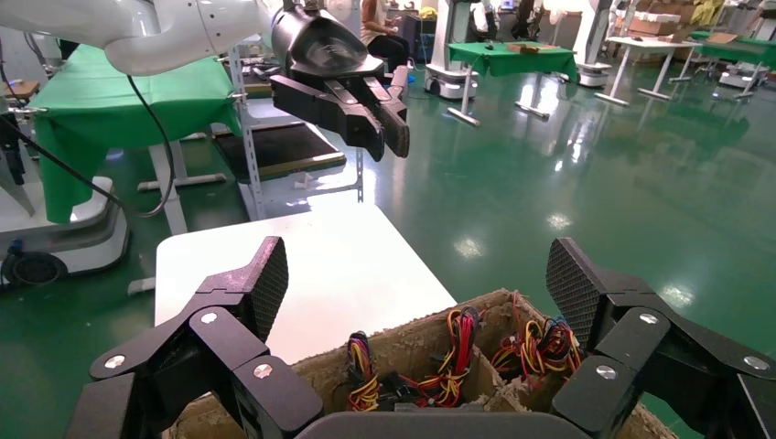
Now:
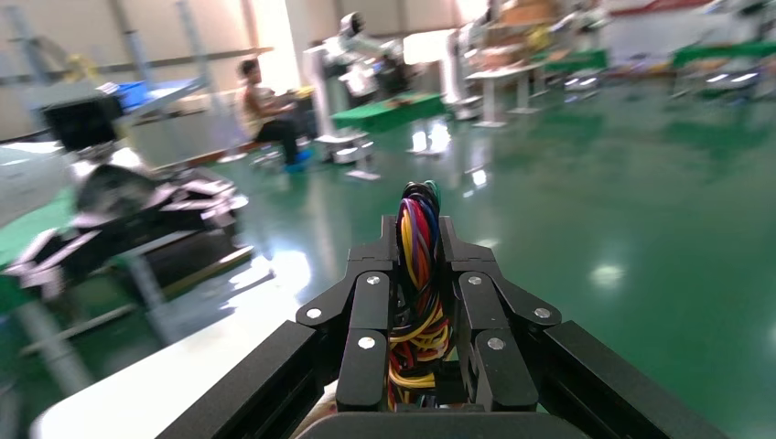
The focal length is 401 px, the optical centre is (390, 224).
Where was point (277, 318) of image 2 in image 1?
[368, 226]
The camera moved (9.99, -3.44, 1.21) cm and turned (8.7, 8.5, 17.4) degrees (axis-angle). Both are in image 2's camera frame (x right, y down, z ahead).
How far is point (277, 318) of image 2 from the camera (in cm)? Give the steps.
Same point in image 1: (368, 226)
Lens distortion: small
Without the rotation = (368, 226) rotated by (-8.7, -8.5, -17.4) degrees = (319, 303)
Parallax in x = 319 - 277 = 42 px
Pixels from centre = 319 - 390 = -71 px
Depth = (focal length * move right - pixels from centre * move ahead) / parallax = (401 * 9.99 - (-71) * 1.21) / 42 = (4005.99 - (-85.91)) / 42 = 4091.9 / 42 = 97.4 cm
